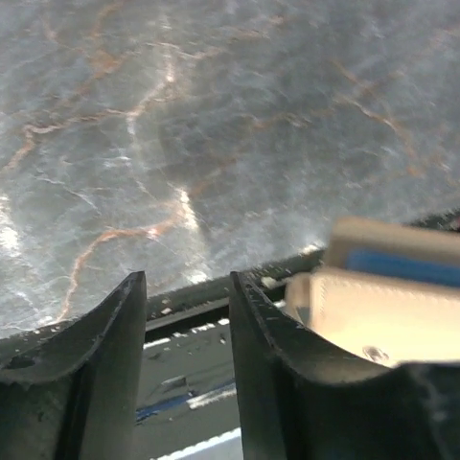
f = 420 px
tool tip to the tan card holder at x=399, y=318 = 0.070 m
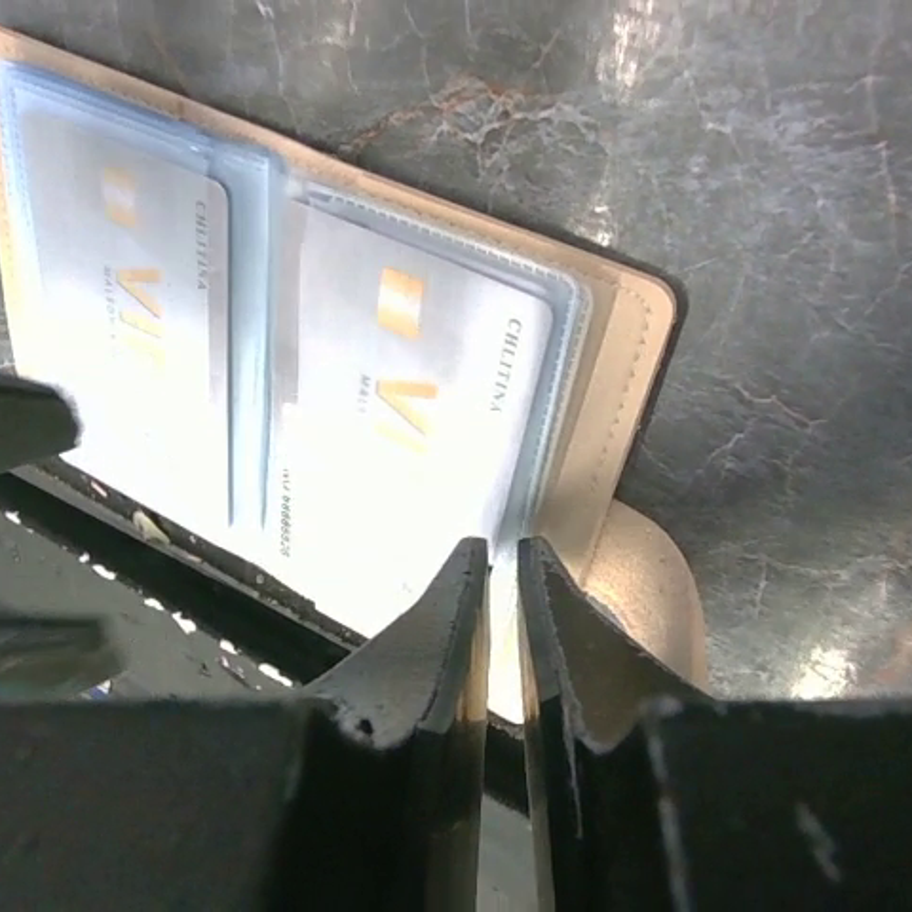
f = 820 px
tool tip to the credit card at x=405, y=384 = 0.036 m
